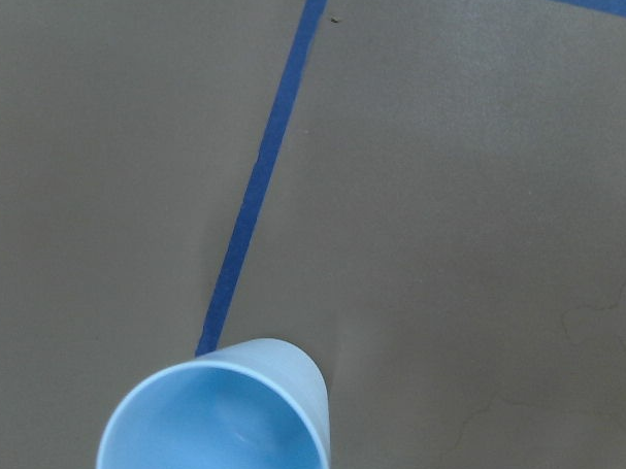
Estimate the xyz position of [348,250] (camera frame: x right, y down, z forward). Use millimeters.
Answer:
(16, 8, 221)

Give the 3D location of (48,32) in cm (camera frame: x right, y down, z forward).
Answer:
(-13.4, -10.2, 24.0)

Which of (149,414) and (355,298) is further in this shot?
(355,298)

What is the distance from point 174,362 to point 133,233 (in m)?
0.07

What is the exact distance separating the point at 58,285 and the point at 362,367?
157 mm

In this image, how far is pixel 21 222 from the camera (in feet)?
0.80

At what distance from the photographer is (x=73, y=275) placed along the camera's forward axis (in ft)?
0.79

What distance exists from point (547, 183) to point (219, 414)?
0.18m

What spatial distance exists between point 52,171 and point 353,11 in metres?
0.17

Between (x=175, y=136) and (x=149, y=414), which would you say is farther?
(x=175, y=136)

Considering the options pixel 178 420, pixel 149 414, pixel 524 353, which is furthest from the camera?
pixel 524 353

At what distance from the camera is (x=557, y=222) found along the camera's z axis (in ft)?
0.69

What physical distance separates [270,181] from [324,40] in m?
0.07

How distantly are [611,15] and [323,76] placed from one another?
0.420ft

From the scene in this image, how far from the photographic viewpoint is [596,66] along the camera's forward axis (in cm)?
20.6

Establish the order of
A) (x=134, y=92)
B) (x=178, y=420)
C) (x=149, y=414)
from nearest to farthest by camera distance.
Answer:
(x=149, y=414) → (x=178, y=420) → (x=134, y=92)

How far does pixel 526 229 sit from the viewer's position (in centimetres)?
21.1

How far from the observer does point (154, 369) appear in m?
0.23

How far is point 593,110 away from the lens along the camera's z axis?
0.21 m

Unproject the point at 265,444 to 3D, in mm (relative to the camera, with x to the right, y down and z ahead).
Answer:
(-22, 97, 220)

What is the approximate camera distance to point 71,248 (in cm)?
23.9

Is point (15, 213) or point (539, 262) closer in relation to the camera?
point (539, 262)

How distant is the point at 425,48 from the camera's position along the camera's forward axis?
216 millimetres
